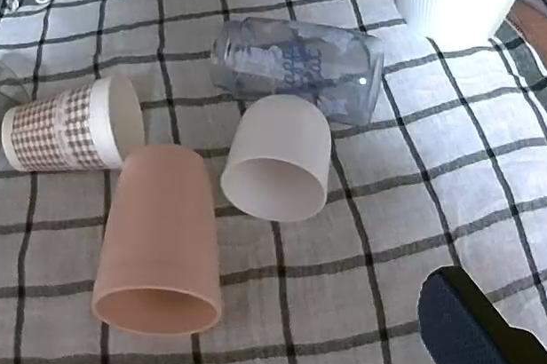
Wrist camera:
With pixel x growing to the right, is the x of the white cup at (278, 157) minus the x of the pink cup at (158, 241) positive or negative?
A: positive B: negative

A

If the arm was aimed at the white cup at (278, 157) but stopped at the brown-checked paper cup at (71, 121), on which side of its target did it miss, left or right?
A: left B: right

A

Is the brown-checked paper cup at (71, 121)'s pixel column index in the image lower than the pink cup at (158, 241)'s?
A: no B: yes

B

